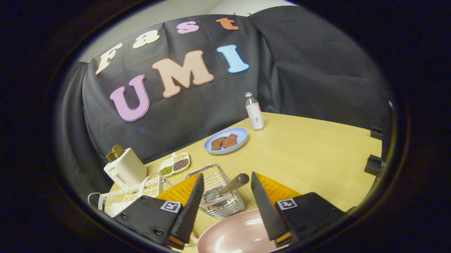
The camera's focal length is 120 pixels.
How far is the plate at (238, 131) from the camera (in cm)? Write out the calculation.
True span ≈ 20.9 cm
Edge pixels: (204, 148), (247, 134)
Span in the image = √((247 − 204)² + (148 − 134)²) = 45 px
Depth = focal length × true span ÷ span in the image = 120 × 20.9 ÷ 45 = 55.7 cm
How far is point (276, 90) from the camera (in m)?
0.888
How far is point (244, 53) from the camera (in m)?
0.746
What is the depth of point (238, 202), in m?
0.167
